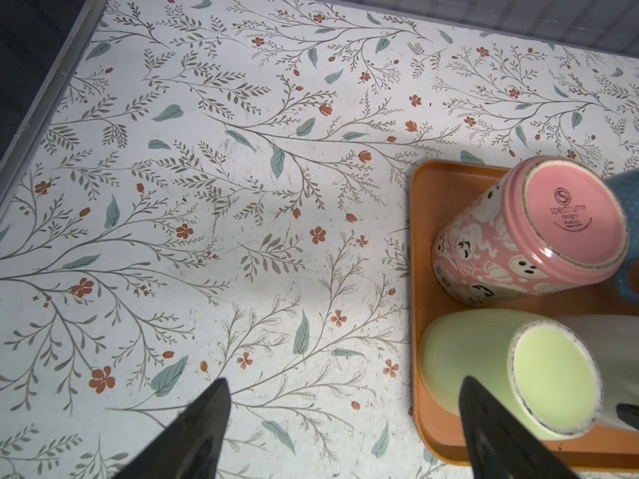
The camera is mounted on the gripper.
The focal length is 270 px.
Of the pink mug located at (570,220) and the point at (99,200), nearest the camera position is the pink mug located at (570,220).
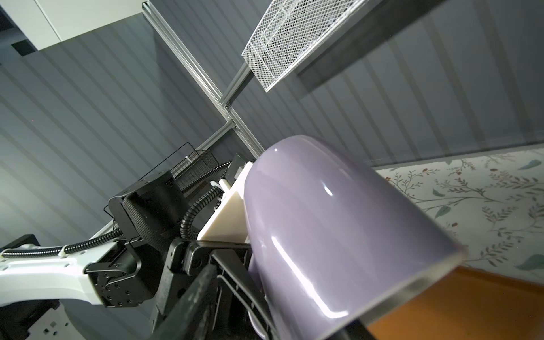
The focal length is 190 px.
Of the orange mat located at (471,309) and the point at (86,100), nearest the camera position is the orange mat located at (471,309).
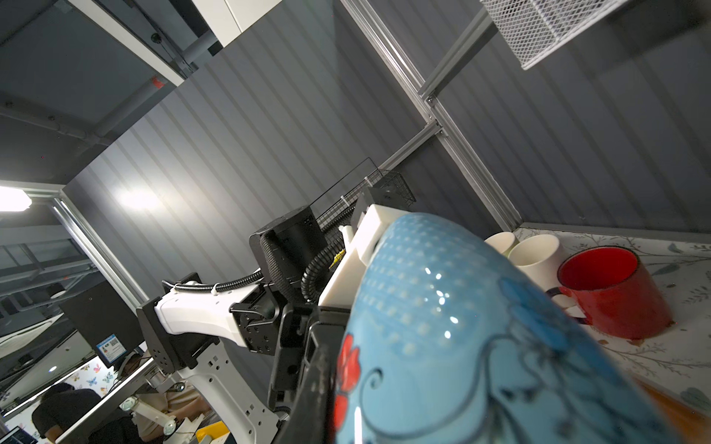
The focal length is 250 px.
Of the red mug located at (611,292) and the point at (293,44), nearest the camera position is the red mug located at (611,292).
